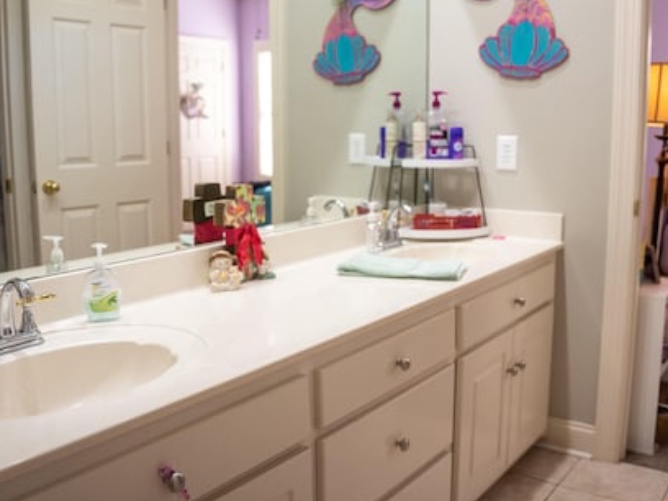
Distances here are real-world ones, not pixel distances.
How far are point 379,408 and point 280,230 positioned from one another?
75 cm

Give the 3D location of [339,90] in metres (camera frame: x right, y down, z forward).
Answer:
(0.02, -0.54, 2.56)

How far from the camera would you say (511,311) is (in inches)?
90.7

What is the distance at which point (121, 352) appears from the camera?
58.6 inches

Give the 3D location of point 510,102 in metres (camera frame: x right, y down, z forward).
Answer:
(0.62, -0.53, 2.66)

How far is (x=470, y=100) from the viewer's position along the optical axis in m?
2.74

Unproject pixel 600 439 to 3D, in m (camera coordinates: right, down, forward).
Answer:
(0.94, 0.67, 2.66)

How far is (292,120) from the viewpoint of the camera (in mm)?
2338

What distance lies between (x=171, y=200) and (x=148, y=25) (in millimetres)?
423

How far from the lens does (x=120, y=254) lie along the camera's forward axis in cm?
179

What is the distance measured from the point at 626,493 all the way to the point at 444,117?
1.44 m

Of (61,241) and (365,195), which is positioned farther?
(365,195)

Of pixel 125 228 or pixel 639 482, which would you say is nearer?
pixel 125 228

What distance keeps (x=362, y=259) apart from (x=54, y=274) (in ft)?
2.79

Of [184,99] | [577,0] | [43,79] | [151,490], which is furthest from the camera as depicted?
[577,0]

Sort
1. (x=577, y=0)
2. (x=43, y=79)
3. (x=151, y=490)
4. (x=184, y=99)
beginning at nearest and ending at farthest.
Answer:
(x=151, y=490), (x=43, y=79), (x=184, y=99), (x=577, y=0)

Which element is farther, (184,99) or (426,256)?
(426,256)

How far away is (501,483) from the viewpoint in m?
2.52

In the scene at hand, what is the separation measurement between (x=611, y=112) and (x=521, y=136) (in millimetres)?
322

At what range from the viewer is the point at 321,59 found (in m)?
2.46

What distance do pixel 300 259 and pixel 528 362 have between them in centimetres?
83

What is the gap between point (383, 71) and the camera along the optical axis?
271cm

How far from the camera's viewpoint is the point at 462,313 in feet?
6.55
